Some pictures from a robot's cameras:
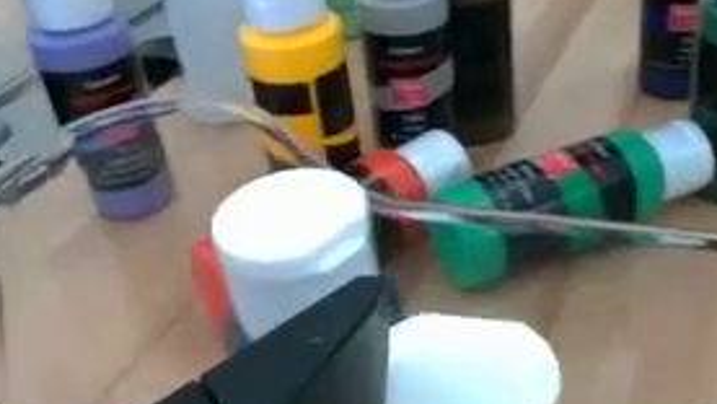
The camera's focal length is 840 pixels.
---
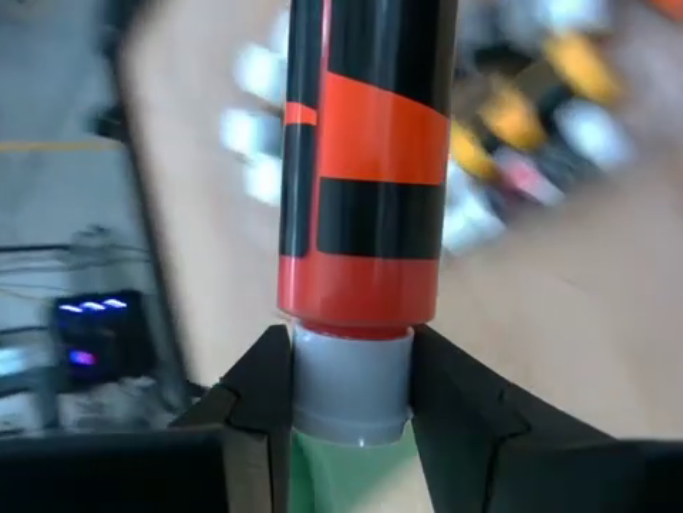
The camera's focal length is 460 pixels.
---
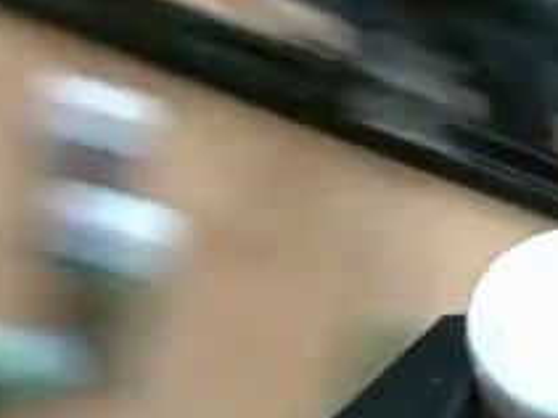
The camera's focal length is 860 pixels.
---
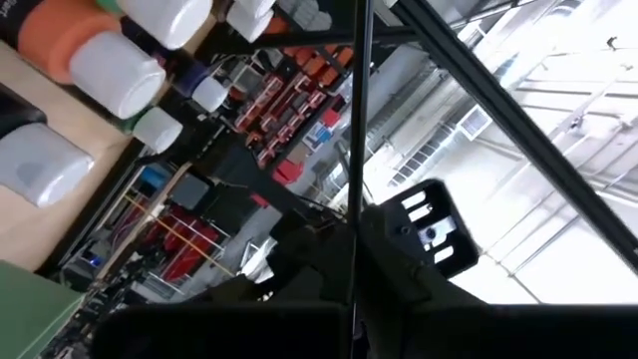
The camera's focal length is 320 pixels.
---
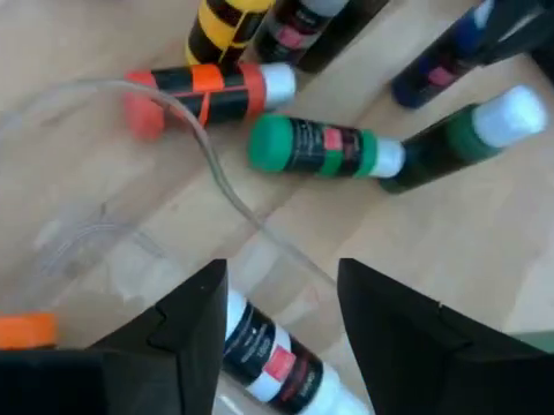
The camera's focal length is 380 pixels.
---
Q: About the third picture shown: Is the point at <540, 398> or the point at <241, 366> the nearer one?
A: The point at <540, 398>.
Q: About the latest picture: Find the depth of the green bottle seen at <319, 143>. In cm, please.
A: About 22 centimetres.
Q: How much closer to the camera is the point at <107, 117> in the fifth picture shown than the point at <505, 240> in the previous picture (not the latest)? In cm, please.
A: 234 centimetres.
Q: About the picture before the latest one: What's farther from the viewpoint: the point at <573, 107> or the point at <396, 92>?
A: The point at <396, 92>.
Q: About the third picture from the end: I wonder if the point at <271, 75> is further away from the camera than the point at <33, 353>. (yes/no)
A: Yes.
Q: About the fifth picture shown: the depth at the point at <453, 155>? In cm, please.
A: About 23 centimetres.
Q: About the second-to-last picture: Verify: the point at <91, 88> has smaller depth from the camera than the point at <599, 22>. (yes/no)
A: Yes.
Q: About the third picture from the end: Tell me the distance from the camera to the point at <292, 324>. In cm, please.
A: About 48 centimetres.
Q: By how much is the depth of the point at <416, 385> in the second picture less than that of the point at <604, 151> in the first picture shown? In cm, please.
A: 18 centimetres.
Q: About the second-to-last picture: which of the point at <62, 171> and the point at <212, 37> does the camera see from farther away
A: The point at <212, 37>.
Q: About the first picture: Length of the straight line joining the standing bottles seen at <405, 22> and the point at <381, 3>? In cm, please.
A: About 1 centimetre.
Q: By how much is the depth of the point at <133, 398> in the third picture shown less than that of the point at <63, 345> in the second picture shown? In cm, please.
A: 179 centimetres.
